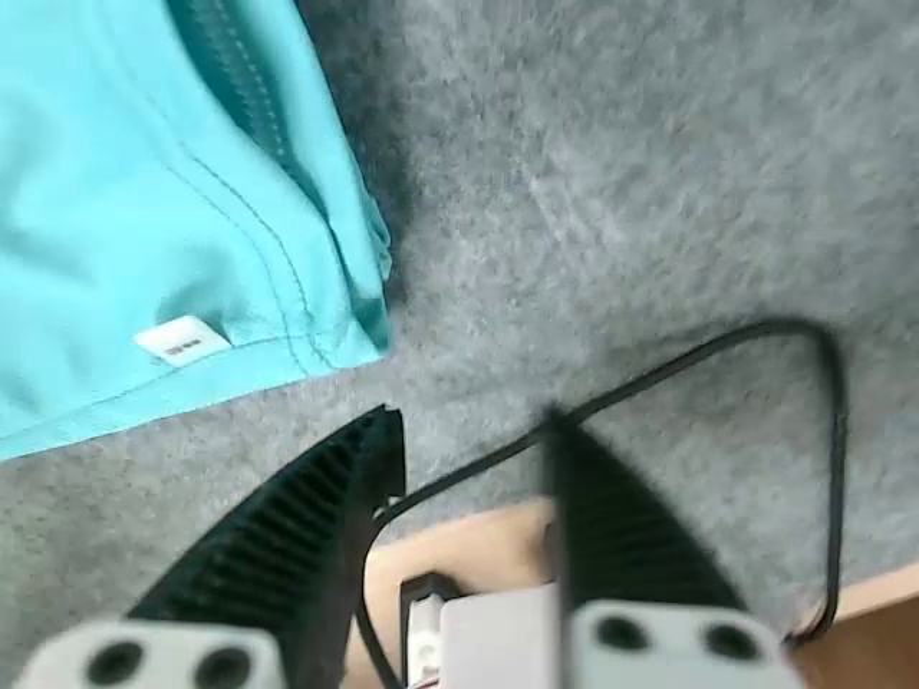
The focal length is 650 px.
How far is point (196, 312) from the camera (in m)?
0.160
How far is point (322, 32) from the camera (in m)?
0.142
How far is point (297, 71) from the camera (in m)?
0.129
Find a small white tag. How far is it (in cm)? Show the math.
Position in the image: (181, 343)
Endpoints: (173, 319), (190, 362)
Size in the image = √((190 - 173)² + (362 - 319)²) = 46 px
Real size ≈ 1.2 cm
Depth = focal length · real size / size in the image = 650 · 1.2 / 46 = 17.0 cm
